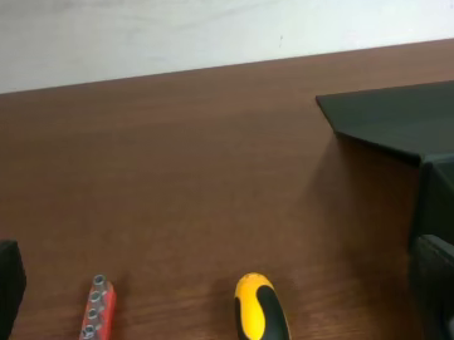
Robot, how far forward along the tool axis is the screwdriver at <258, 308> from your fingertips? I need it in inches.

Looks like 3.7 inches.

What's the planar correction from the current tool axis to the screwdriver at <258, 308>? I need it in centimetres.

It's 2.4 centimetres right and 13.6 centimetres down in the gripper's frame.

